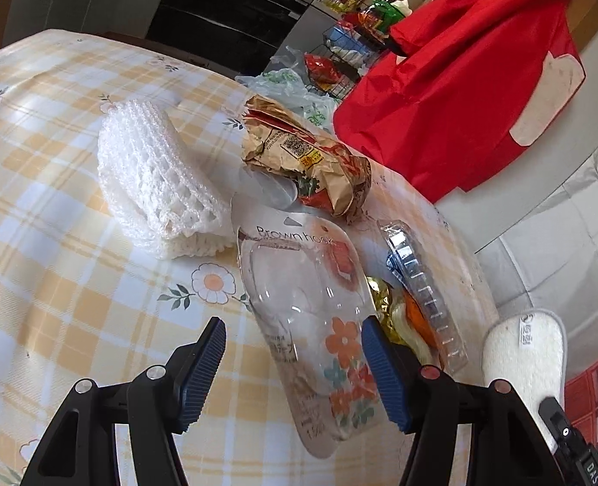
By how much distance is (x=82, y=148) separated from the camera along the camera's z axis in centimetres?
15.8

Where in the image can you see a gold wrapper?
(382, 305)

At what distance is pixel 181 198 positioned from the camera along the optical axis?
135 mm

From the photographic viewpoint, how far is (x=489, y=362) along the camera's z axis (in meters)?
0.176

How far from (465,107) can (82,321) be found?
583mm

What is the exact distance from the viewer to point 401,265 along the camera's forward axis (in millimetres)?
243

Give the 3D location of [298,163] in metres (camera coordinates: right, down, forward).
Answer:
(0.000, -0.066, 0.216)

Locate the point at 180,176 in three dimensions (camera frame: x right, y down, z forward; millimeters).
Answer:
(-68, -39, 139)

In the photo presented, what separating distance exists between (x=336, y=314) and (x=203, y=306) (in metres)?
0.084

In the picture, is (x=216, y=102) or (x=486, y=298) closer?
(x=216, y=102)

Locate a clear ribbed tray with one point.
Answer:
[419,292]

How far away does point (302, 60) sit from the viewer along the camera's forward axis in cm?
110.6

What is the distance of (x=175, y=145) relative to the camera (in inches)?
5.94

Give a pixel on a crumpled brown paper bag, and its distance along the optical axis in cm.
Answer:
(307, 158), 21.8 cm

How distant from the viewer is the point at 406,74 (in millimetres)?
379

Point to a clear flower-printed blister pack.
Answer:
[307, 310]

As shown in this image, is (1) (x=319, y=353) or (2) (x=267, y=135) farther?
(2) (x=267, y=135)

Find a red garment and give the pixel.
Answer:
(467,84)

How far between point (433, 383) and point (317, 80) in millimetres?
1304

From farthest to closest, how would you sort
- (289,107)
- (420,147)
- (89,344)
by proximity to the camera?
(289,107), (420,147), (89,344)

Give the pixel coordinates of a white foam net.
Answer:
(155, 180)

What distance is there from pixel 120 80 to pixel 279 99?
814 millimetres

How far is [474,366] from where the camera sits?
315mm
